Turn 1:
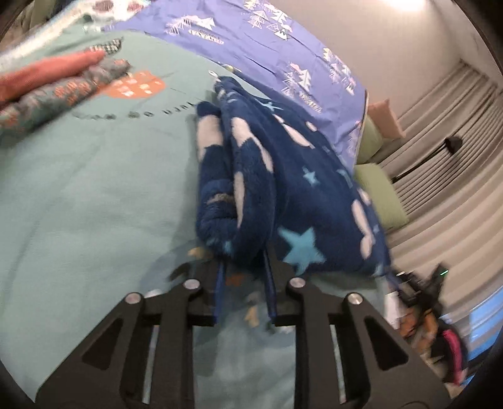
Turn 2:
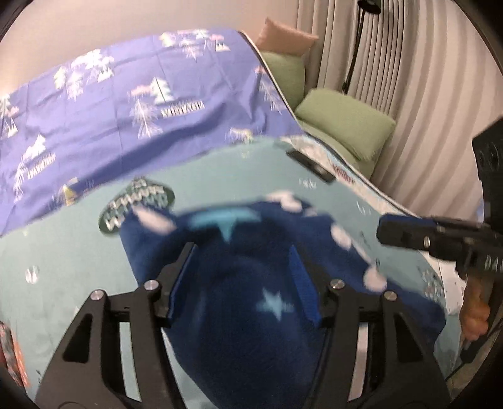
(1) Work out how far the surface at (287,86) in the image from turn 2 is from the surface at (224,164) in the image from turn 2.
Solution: 34.1 in
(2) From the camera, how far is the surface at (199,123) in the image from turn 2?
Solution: 25.0 in
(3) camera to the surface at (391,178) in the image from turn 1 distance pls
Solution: 48.5 in
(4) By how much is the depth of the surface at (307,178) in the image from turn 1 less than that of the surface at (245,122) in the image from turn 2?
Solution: 20.7 in
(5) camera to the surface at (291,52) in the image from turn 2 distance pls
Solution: 37.8 in
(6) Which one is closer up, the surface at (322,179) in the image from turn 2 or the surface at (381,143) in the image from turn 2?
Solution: the surface at (322,179) in the image from turn 2
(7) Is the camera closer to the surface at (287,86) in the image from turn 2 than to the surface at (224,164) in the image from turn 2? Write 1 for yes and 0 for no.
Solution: 0
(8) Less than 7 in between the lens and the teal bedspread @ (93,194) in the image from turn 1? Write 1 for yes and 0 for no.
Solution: 1
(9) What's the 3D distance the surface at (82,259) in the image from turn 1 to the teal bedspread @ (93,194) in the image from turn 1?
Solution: 2.0 in
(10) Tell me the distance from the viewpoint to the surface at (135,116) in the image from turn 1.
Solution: 7.0 in
